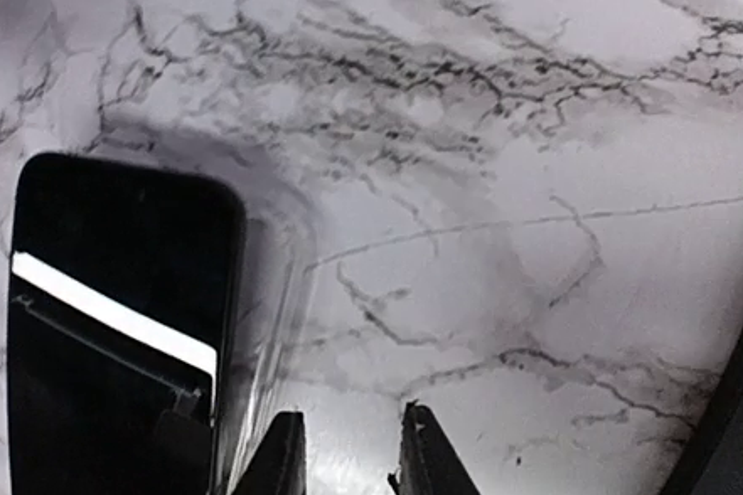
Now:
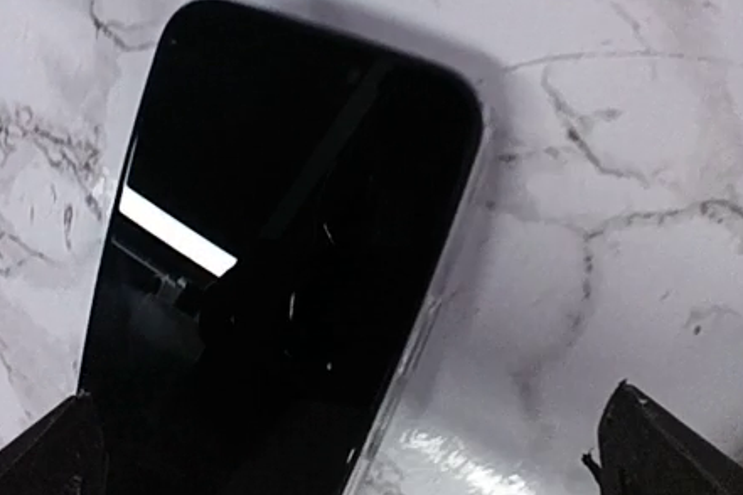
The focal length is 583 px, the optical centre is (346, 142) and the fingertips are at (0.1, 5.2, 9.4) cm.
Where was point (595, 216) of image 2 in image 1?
[400, 380]
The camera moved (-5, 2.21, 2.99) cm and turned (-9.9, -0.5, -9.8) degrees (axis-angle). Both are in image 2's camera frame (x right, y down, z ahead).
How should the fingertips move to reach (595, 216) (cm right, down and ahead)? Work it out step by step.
In image 1: (400, 380)
Lens distortion: significant, but it mostly cancels in the depth
Corrected for the turn = (400, 380) rotated by (9.9, 0.5, 9.8) degrees = (371, 275)
Disparity in x = 371 - 595 = -224 px
Pixels from centre = 371 - 346 = 25 px
Depth = (focal length * move right - pixels from centre * move ahead) / disparity = (583 * (-5) - 25 * 2.99) / (-224) = (-2915 - 74.75) / (-224) = -2989.75 / (-224) = 13.3 cm
Right of the camera: about 6.1 cm
Down from the camera: about 1.8 cm
Offset = (right, down, depth) - fingertips = (6.1, 1.8, 13.3) - (0.1, 5.2, 9.4) = (6.0, -3.4, 3.9) cm
If I closed now, would that point be between the fingertips? no
